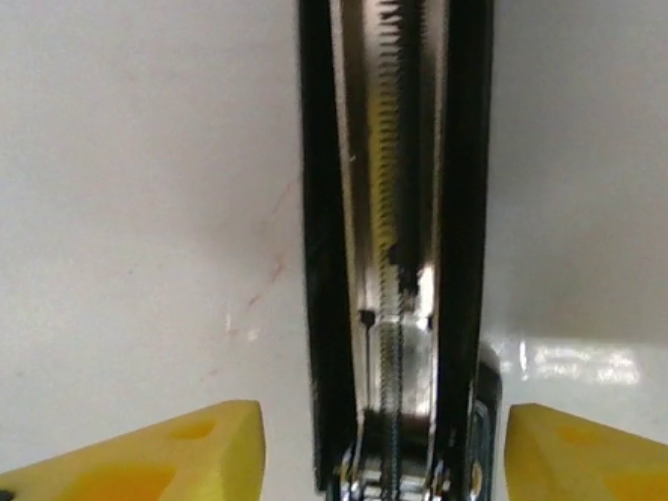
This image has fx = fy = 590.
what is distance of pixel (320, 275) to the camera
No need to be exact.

0.08 m

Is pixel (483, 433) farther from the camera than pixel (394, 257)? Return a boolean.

true

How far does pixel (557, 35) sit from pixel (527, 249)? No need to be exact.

0.03 m

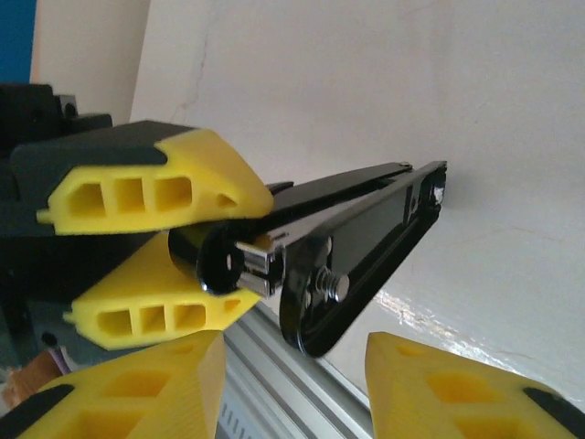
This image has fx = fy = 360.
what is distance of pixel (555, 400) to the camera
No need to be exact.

0.06 m

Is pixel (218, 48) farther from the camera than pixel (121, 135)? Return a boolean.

true

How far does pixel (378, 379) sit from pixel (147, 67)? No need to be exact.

0.58 m

